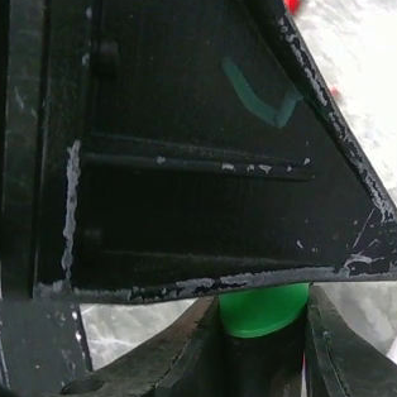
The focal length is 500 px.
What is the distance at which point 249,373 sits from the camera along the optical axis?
0.12 metres

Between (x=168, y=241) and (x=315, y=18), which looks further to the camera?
(x=315, y=18)

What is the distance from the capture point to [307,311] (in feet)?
0.39

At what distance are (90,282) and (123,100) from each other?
0.03 metres

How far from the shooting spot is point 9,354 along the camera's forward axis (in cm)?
34.5

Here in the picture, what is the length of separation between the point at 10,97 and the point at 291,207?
2.15 inches

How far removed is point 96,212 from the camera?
8.8cm

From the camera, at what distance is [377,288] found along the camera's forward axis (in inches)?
10.18

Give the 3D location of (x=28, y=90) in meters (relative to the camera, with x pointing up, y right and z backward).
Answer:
(0.014, -0.023, -0.073)

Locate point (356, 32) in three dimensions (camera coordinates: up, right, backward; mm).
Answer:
(99, 94, -292)

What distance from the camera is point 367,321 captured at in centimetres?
25.8

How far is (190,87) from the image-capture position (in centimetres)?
9.0

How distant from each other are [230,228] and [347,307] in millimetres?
190

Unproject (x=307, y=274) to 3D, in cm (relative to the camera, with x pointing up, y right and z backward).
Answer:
(-1.7, 2.4, -10.5)

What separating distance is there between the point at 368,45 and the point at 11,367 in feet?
1.00

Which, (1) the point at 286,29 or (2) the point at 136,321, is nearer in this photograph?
(1) the point at 286,29

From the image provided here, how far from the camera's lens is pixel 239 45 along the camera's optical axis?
91mm

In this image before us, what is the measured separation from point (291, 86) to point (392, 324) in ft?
0.66

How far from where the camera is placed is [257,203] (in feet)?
0.32

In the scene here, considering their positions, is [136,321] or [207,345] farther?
[136,321]

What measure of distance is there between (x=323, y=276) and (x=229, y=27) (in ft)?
0.18

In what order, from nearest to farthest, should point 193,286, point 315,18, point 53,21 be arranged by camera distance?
point 53,21, point 193,286, point 315,18

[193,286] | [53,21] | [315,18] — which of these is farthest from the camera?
[315,18]
